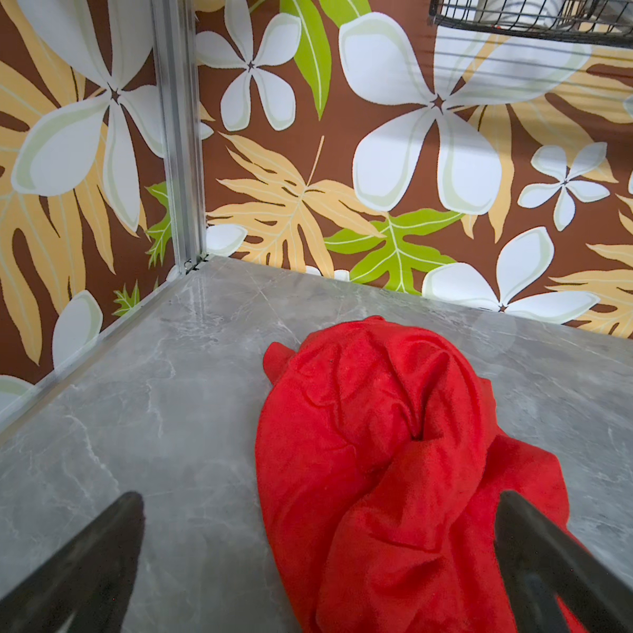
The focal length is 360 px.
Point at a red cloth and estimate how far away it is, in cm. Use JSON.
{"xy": [396, 565], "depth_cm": 15.2}
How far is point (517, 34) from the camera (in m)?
0.30
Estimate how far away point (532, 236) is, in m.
0.46
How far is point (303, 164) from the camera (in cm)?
48.3
